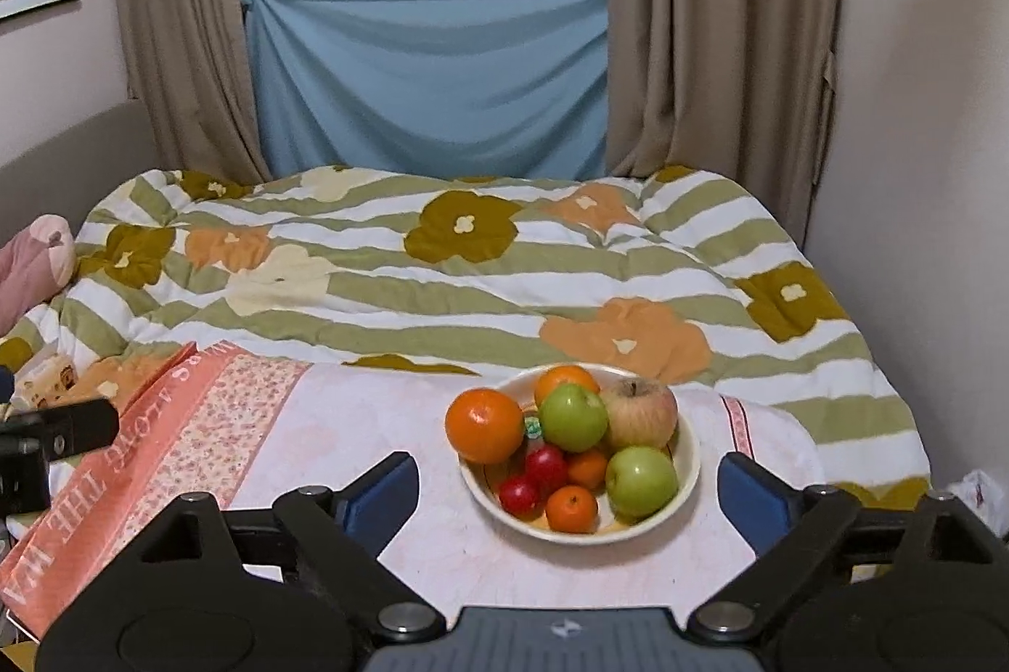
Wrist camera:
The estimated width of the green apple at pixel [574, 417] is 5.3 cm.
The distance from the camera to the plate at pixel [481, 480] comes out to 41.9 cm.
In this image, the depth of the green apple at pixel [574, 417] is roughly 40.5 cm.
